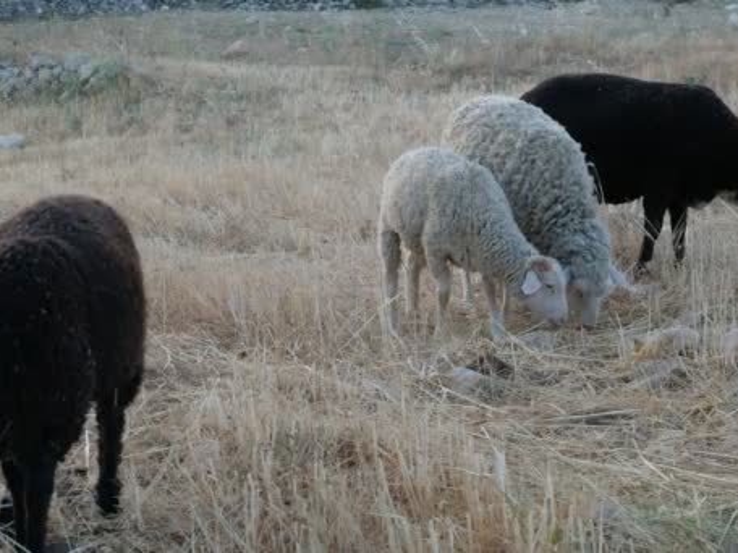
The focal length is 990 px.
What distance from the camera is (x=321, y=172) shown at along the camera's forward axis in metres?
12.1

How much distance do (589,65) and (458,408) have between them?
16947 mm

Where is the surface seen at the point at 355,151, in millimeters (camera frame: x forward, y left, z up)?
(13240, 185, 1677)

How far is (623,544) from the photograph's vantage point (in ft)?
11.7

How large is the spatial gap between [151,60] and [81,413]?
2211 cm

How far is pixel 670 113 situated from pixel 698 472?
4433mm

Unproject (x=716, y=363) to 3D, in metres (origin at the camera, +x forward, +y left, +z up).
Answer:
(5.49, -1.89, -0.47)

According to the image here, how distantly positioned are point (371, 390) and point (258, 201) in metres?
5.62

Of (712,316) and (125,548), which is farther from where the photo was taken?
(712,316)

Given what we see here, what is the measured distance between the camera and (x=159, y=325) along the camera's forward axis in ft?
21.7

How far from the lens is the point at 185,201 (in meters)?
10.9

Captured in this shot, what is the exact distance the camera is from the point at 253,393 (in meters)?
4.99

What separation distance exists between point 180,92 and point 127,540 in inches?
701

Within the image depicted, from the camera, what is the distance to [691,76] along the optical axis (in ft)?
54.2

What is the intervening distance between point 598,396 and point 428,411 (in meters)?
1.28

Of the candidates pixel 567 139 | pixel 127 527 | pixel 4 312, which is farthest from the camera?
pixel 567 139

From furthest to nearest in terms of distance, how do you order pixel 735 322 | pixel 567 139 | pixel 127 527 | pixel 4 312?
pixel 567 139, pixel 735 322, pixel 127 527, pixel 4 312

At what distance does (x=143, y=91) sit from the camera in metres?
21.1

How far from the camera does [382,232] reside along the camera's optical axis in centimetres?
724

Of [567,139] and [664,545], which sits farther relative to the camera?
[567,139]

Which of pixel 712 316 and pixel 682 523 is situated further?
pixel 712 316

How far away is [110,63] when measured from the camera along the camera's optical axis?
22054 mm

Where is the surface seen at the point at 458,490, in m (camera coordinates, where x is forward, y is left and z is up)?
(3.86, -0.35, -0.83)
